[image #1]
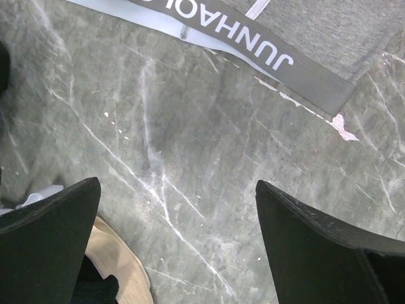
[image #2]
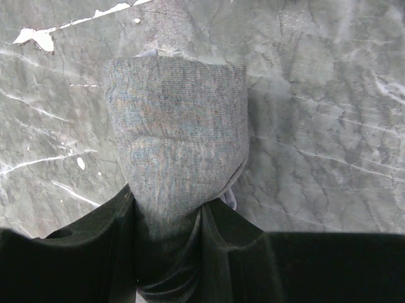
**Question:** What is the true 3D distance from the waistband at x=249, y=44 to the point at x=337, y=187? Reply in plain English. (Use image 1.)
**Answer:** The distance is about 6.3 inches.

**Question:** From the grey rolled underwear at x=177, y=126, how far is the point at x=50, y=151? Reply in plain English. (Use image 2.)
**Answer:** I'd say 5.1 inches.

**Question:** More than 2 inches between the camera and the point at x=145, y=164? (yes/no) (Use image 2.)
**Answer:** Yes

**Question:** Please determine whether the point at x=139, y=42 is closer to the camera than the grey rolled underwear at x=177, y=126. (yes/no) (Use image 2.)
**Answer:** No

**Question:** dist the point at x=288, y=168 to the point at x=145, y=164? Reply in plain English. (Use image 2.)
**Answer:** About 3.0 inches apart.

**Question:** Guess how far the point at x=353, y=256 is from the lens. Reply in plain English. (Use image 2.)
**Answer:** 1.3 inches.

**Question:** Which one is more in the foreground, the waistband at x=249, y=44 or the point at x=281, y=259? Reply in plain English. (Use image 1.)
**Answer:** The point at x=281, y=259 is closest.

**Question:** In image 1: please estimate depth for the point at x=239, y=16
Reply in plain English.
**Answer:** 9.8 inches, roughly.

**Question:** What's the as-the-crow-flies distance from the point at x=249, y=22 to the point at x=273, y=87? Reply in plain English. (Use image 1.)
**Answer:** ~2.5 inches

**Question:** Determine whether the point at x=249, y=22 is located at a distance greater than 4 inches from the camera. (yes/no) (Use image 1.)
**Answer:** Yes

